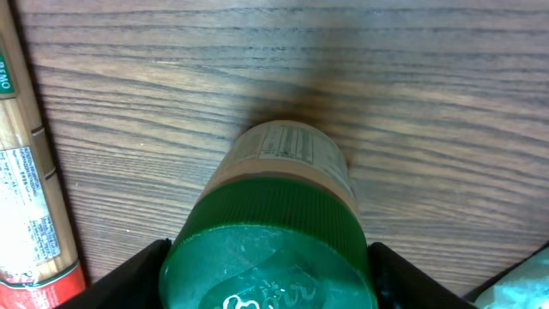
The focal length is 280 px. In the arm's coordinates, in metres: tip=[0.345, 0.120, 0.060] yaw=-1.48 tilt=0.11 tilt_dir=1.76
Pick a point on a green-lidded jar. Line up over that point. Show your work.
Green-lidded jar: at (268, 252)
Where the gripper would land: (271, 255)
Offset right in the image ≈ 0.000 m
Offset up in the image ≈ 0.016 m
Image right, in the arm's axes = (cos(yaw), sin(yaw)) = (cos(-1.48), sin(-1.48)) = (0.091, -0.996)
Image up, in the arm's axes = (-sin(yaw), cos(yaw)) = (0.996, 0.091)
Move = offset right · image right + offset up · image up = 0.000 · (0.091, -0.996) + 0.016 · (0.996, 0.091) = (0.016, 0.001) m
Target = tip + move = (0.345, 0.120) + (0.016, 0.001) = (0.361, 0.121) m
Distance to move = √(0.016² + 0.001²) = 0.016 m
Already lined up (within 0.02 m)? 0.016 < 0.02, so yes
